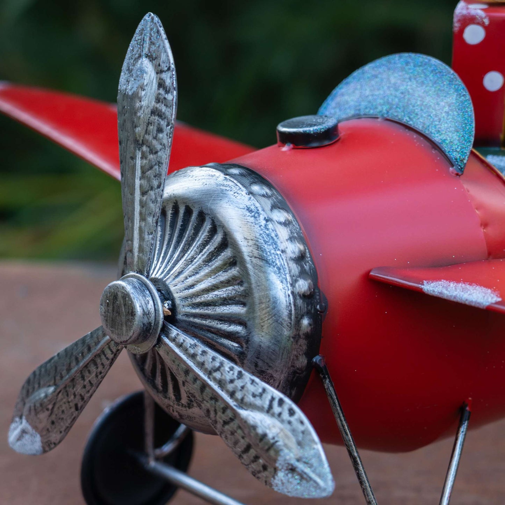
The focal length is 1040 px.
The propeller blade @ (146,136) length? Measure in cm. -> 7.9 centimeters
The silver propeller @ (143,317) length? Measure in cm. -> 14.2 centimeters
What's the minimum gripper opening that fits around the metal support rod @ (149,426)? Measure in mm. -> 4 millimeters
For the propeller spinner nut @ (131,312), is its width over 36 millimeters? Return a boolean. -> false
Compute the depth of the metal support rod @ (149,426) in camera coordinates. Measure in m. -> 0.416 meters
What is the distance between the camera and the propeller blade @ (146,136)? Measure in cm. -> 32.0 centimeters
